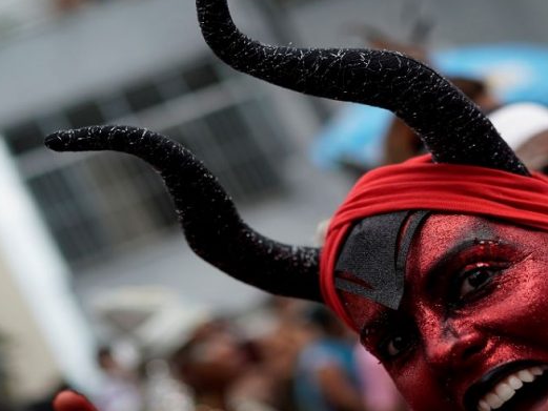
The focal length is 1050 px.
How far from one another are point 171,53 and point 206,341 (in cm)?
954

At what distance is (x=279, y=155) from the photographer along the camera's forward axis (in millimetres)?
14204

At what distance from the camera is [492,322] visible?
181 cm

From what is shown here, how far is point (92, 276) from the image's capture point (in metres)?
14.9

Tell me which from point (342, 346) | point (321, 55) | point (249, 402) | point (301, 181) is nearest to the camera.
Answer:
point (321, 55)

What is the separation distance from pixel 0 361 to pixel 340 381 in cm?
244

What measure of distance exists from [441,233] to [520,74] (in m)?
4.04

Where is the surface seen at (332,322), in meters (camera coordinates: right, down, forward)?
(0.40, 0.79, 7.14)

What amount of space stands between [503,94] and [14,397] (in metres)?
2.84

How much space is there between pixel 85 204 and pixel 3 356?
10.8 metres

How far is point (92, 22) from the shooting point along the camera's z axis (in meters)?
14.7

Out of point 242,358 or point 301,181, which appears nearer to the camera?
point 242,358

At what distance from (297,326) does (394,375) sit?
5.86 meters

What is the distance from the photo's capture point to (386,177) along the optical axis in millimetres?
2001

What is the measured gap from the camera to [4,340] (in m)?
4.10

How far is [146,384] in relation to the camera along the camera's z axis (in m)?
5.93

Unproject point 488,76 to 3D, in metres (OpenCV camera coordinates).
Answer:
(1.13, -0.68, 5.50)

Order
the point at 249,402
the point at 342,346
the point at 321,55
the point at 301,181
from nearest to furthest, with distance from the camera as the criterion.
1. the point at 321,55
2. the point at 249,402
3. the point at 342,346
4. the point at 301,181

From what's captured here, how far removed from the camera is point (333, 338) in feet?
22.1

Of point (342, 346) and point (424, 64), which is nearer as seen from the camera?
point (424, 64)

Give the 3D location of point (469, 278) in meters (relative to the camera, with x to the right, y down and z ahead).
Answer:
(0.35, 0.13, 1.86)

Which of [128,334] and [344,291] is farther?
[128,334]

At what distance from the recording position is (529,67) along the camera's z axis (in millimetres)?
5851
